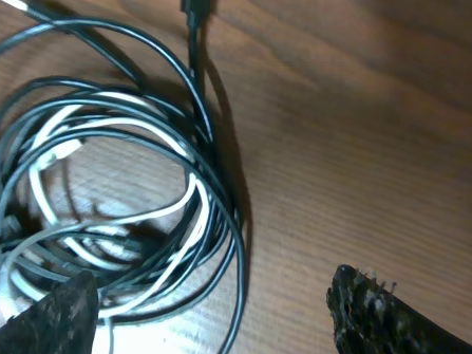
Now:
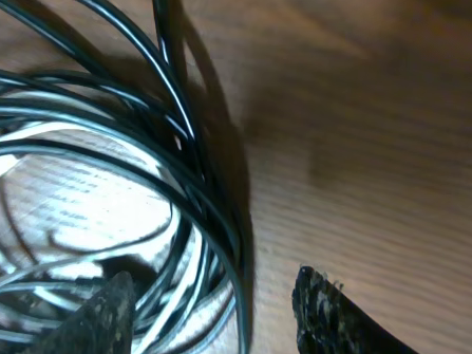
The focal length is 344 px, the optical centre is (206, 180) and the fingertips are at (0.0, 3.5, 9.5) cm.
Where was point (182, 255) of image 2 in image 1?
[189, 221]
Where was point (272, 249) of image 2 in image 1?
[266, 224]
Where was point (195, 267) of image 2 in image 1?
[201, 228]
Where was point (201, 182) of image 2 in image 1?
[213, 167]
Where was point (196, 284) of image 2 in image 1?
[200, 244]
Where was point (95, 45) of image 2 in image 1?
[145, 72]
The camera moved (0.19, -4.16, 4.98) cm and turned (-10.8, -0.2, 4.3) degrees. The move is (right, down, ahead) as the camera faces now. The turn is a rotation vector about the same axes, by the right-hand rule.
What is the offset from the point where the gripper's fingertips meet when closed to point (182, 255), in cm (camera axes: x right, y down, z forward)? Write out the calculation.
Same point in image 1: (189, 221)
Lens distortion: small
Without the rotation = (189, 221) rotated by (10.8, 0.2, -4.3) degrees = (191, 157)
Shift in y = 157 - 255 = -98 px
Pixels from centre = 157 - 180 = -23 px
Depth = (focal length * move down - pixels from centre * move ahead) / shift = (344 * (-4.16) - (-23) * 4.98) / (-98) = (-1431.04 - (-114.54)) / (-98) = -1316.5 / (-98) = 13.4 cm
Right of the camera = (x - centre x) * depth / focal length = (182 - 206) * 13.4 / 344 = -0.9 cm
Down from the camera = (y - centre y) * depth / focal length = (255 - 180) * 13.4 / 344 = 2.9 cm
Offset = (right, down, depth) - fingertips = (-0.9, 2.9, 13.4) - (0.0, 3.5, 9.5) = (-0.9, -0.6, 3.9) cm
Between the fingers? no
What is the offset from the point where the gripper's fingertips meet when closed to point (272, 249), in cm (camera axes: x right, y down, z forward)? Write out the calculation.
Same point in image 1: (266, 224)
Lens distortion: small
Without the rotation = (266, 224) rotated by (10.8, 0.2, -4.3) degrees = (268, 154)
Shift in y = 154 - 249 = -95 px
Pixels from centre = 154 - 180 = -26 px
Depth = (focal length * move down - pixels from centre * move ahead) / shift = (344 * (-4.16) - (-26) * 4.98) / (-95) = (-1431.04 - (-129.48)) / (-95) = -1301.56 / (-95) = 13.7 cm
Right of the camera = (x - centre x) * depth / focal length = (272 - 206) * 13.7 / 344 = 2.6 cm
Down from the camera = (y - centre y) * depth / focal length = (249 - 180) * 13.7 / 344 = 2.7 cm
Offset = (right, down, depth) - fingertips = (2.6, 2.7, 13.7) - (0.0, 3.5, 9.5) = (2.6, -0.8, 4.2) cm
Between the fingers? no
